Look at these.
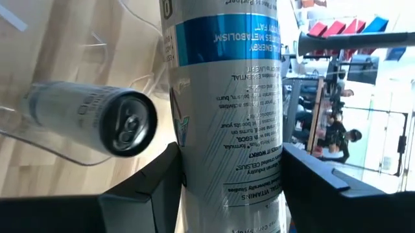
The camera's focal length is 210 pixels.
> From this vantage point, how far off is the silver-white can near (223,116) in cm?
around 8.4 cm
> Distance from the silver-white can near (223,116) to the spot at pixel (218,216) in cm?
around 4.2 cm
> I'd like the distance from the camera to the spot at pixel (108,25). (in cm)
around 30.3 cm
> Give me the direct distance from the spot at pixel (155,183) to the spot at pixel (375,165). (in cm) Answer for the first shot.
around 448.5 cm
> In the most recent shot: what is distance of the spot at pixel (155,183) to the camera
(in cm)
around 6.6 cm
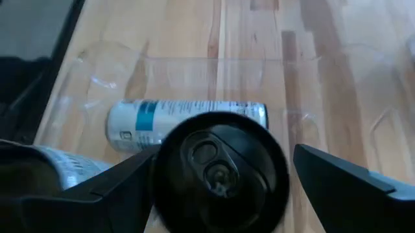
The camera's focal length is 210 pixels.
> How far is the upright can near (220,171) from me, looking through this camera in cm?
around 8.1 cm
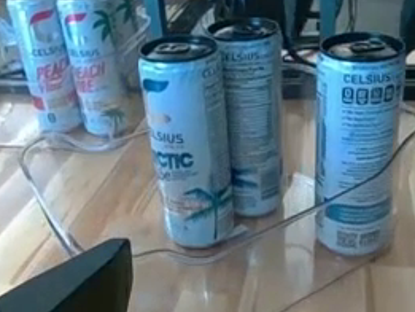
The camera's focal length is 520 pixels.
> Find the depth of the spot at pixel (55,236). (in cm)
around 45.6 cm
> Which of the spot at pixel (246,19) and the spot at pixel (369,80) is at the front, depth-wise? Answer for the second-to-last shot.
the spot at pixel (369,80)
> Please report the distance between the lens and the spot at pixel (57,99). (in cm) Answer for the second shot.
around 28.4 cm
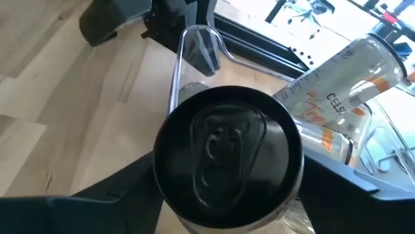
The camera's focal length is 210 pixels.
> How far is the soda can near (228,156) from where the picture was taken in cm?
around 7.9 cm
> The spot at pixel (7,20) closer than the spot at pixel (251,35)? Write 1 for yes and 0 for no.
1
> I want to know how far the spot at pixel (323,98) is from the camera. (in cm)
around 20.2 cm
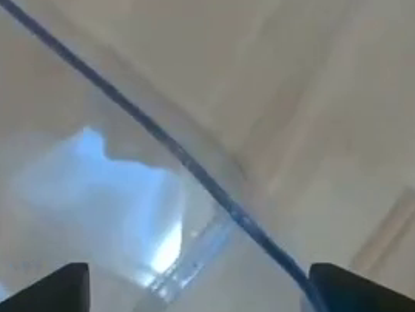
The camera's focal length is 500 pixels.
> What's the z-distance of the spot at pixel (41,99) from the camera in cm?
around 19.1 cm
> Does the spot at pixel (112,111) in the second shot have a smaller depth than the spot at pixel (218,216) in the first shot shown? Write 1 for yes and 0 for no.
0
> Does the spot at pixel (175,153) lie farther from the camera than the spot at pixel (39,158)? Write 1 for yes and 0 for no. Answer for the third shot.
0
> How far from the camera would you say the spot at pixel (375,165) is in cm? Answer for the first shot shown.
around 350.0 cm
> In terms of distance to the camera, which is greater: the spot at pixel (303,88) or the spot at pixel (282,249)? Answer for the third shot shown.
the spot at pixel (303,88)
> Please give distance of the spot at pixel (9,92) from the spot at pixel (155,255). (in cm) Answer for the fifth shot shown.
around 8.7 cm
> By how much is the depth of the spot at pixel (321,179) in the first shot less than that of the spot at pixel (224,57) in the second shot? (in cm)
22.3 cm
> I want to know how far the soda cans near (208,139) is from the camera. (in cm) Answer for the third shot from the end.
around 37.2 cm
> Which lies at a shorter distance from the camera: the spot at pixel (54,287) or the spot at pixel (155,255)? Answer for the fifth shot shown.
the spot at pixel (54,287)
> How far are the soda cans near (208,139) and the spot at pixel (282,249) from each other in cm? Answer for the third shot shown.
around 11.2 cm
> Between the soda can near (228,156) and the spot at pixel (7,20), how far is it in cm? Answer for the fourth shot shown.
around 30.2 cm
